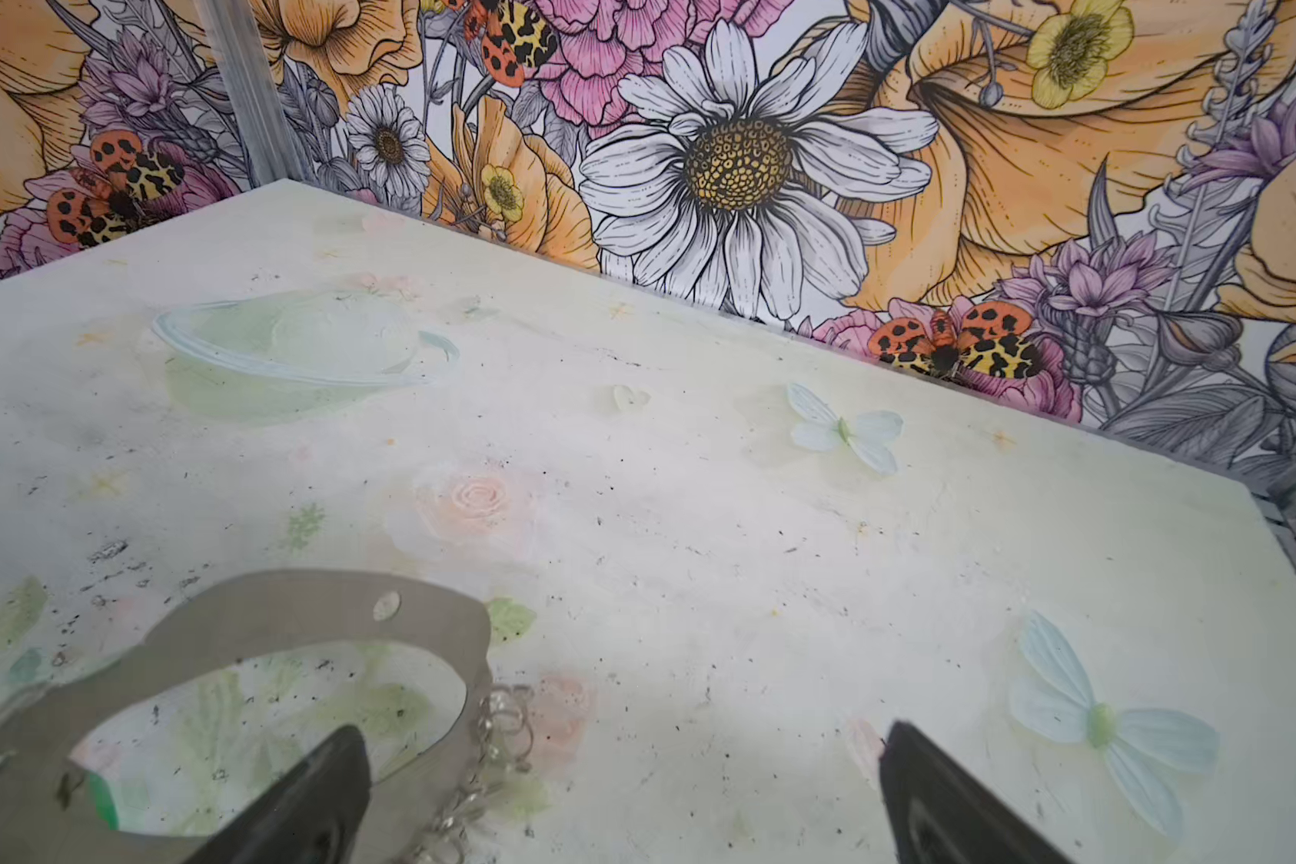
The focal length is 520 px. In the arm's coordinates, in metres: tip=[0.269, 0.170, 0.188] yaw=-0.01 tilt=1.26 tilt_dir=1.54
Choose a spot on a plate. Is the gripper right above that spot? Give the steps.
Plate: pixel (297, 616)
Spot straight below the gripper: below the image
Offset right in the image ≈ -0.176 m
Offset up in the image ≈ 0.114 m
Image right, in the arm's axes = (cos(yaw), sin(yaw)) = (cos(-0.01), sin(-0.01)) = (1.000, -0.010)
Image up, in the arm's axes = (-sin(yaw), cos(yaw)) = (0.010, 1.000)
Move = offset right · image right + offset up · image up = -0.176 · (1.000, -0.010) + 0.114 · (0.010, 1.000) = (-0.175, 0.116) m
Target = tip + move = (0.269, 0.170) + (-0.175, 0.116) = (0.094, 0.286) m
Distance to move = √((-0.175)² + 0.116²) = 0.210 m
Lined up (within 0.02 m)? 0.210 ≥ 0.02, so no
